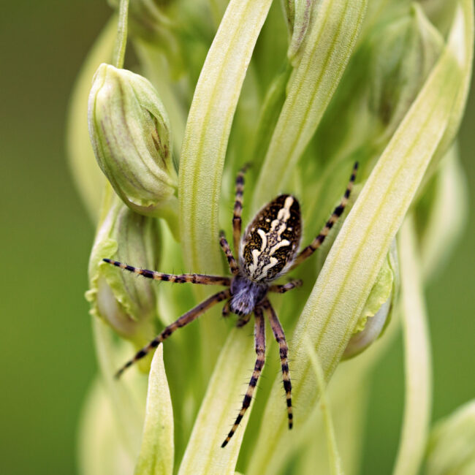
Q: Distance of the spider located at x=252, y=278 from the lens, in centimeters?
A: 9.5
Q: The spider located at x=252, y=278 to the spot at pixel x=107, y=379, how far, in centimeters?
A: 1.5
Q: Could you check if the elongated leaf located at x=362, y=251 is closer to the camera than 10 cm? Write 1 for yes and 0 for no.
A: 1
